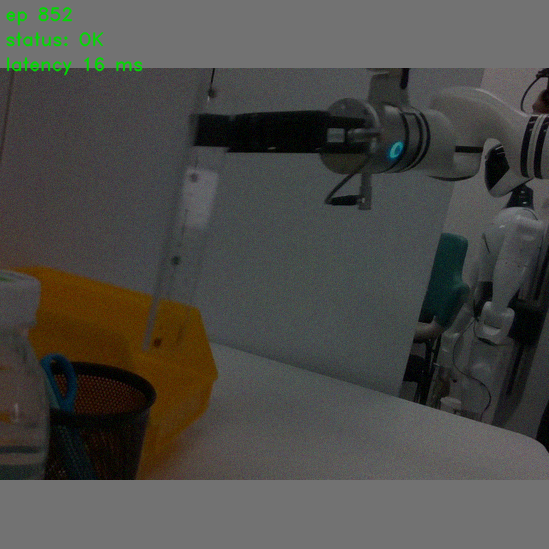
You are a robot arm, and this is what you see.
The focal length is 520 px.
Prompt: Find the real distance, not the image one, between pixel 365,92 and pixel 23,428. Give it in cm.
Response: 68.9 cm.

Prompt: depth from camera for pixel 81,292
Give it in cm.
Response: 53.0 cm.

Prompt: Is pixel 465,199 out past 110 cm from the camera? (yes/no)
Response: Yes.

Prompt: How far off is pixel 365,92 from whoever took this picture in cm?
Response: 77.1 cm.

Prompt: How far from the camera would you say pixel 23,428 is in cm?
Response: 21.9 cm.

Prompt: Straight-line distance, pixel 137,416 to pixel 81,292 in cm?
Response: 26.7 cm.

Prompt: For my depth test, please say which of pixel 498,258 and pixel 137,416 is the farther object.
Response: Pixel 498,258.

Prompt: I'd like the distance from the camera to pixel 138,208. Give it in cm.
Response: 71.5 cm.

